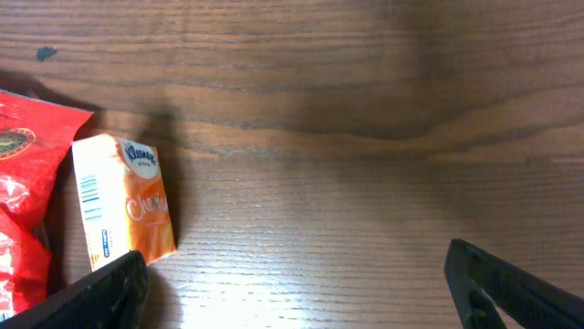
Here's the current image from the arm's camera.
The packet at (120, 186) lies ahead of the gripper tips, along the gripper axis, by 2.5 in.
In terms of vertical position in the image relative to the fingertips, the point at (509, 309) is further down.
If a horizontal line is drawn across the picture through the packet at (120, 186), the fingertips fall below it.
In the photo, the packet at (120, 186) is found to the left of the gripper.
